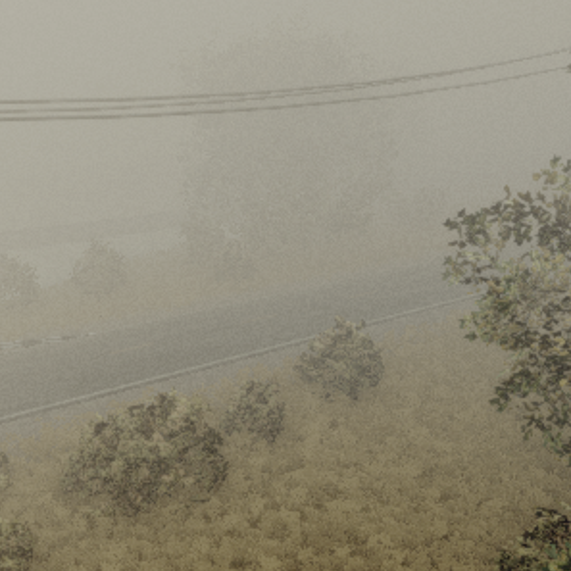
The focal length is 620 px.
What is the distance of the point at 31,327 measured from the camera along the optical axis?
1292 inches

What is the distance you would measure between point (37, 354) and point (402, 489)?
18.4 meters

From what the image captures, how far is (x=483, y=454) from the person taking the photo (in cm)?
1974

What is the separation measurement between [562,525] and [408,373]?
1349 centimetres

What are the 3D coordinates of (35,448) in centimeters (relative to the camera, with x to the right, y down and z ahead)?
(-865, 563, 1983)

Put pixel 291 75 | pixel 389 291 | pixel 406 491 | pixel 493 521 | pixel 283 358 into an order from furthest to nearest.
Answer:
pixel 291 75 → pixel 389 291 → pixel 283 358 → pixel 406 491 → pixel 493 521

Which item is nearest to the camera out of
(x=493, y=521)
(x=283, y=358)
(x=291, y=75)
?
(x=493, y=521)

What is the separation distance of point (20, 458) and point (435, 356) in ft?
58.5

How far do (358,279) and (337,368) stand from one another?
1850 centimetres

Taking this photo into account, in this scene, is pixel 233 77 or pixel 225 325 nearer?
pixel 225 325

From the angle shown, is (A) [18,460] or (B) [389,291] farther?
(B) [389,291]

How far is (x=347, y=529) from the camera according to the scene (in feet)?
52.2

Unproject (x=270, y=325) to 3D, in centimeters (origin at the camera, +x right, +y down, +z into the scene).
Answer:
(-86, 220, 3187)

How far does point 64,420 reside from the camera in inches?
860

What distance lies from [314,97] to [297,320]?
16294 mm

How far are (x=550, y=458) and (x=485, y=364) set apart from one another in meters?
8.31

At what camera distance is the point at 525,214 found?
1281 cm

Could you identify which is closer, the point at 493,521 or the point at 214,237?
the point at 493,521

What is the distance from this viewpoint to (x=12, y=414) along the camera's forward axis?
21989 millimetres
